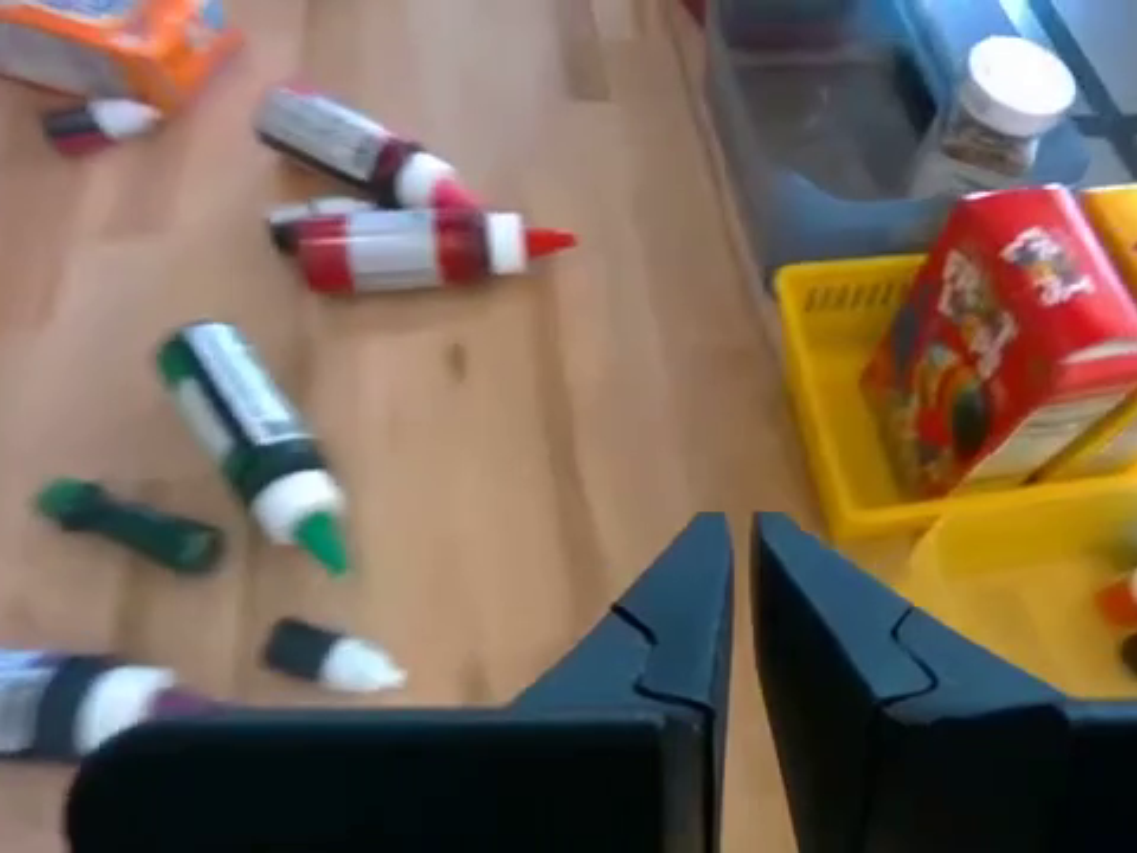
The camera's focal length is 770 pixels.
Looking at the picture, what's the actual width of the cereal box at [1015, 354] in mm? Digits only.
84
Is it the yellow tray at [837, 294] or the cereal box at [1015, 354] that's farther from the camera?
yellow tray
